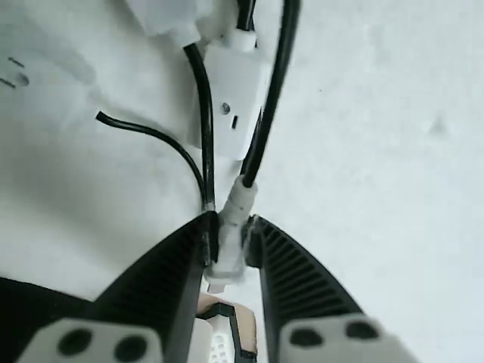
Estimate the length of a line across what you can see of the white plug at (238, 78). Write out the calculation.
Physical size ≈ 5.2 cm
Endpoints: (233, 29), (247, 150)
Size in the image = √((247 − 233)² + (150 − 29)²) = 122 px
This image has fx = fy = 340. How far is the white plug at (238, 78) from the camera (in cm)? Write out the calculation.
Depth = focal length × physical size / size in the image = 340 × 5.2 / 122 = 14.5 cm
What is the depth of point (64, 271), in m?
0.25
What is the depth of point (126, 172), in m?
0.20
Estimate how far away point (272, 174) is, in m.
0.19
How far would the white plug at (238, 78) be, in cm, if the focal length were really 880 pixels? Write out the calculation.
Depth = focal length × physical size / size in the image = 880 × 5.2 / 122 = 37.5 cm
